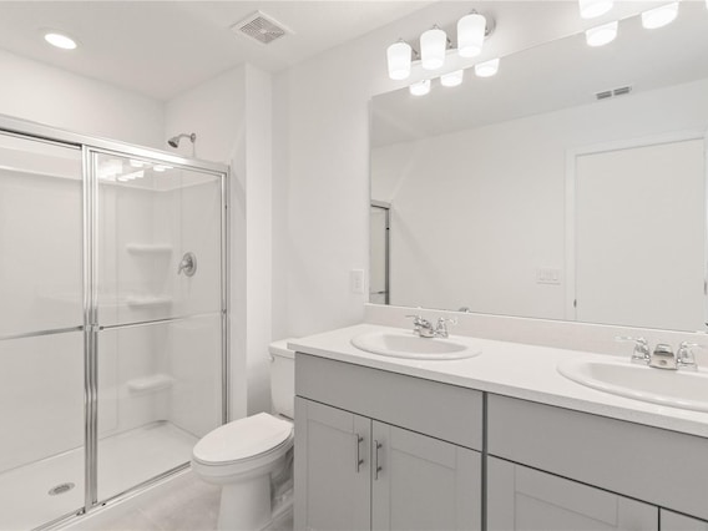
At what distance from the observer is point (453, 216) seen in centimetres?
180

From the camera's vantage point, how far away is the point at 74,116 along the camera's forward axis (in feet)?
8.07

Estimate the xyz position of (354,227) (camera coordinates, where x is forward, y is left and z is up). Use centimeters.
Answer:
(209, 0, 21)

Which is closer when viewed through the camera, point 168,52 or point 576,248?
point 576,248

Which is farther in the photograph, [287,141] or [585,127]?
[287,141]

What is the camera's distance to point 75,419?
2142 mm

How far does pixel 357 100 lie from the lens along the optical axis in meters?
2.08

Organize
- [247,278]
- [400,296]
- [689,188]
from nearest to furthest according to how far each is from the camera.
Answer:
1. [689,188]
2. [400,296]
3. [247,278]

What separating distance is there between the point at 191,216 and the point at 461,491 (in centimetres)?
208

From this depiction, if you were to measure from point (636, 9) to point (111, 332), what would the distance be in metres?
2.73

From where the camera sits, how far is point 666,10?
131 centimetres

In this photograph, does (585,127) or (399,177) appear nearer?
(585,127)

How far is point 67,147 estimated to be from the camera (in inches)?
71.1

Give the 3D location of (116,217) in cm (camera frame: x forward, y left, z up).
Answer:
(213, 131, 26)

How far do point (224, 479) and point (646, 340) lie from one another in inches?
65.0

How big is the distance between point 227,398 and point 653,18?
2710mm

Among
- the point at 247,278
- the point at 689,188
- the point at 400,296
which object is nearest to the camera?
the point at 689,188

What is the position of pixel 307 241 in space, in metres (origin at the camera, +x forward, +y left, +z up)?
(2.29, 0.28, 0.14)

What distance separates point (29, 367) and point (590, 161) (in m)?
2.91

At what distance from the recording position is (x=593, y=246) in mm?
1438

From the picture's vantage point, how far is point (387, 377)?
51.0 inches

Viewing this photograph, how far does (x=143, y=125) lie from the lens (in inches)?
110

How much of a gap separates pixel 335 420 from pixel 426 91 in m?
1.52
